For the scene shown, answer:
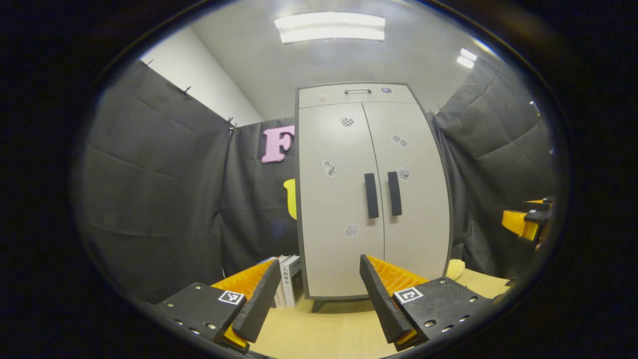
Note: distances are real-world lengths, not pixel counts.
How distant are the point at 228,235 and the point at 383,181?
1.085 m

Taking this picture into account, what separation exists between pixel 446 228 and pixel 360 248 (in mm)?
314

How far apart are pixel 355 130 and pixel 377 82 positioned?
36.7 cm

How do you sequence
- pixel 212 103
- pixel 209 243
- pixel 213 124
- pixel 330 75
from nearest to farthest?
pixel 209 243, pixel 213 124, pixel 212 103, pixel 330 75

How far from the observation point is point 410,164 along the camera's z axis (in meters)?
0.456

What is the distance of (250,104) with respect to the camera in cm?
224.3

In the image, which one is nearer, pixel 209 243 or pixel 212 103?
pixel 209 243

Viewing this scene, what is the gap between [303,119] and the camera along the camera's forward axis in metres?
0.588

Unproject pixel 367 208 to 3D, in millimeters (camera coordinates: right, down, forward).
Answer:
(152, 92, 469)

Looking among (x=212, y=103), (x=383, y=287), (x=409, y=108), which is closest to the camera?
(x=383, y=287)

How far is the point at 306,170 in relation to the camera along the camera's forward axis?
21.04 inches

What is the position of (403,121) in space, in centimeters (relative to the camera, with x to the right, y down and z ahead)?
(32.1, -25.8, 49.9)

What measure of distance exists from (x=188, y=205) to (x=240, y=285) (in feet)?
3.226

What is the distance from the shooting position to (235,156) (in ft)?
3.774

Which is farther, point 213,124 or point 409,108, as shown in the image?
point 213,124

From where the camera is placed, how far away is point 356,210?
1.559ft

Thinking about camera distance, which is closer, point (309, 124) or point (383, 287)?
point (383, 287)

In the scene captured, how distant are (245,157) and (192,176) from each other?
1.537ft

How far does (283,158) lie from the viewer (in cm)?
114.6

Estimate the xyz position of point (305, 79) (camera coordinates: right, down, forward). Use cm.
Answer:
(-19.4, -173.3, 190.3)

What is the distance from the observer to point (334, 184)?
507 mm

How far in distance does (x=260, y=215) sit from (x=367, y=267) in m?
1.030

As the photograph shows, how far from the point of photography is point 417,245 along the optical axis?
396 mm
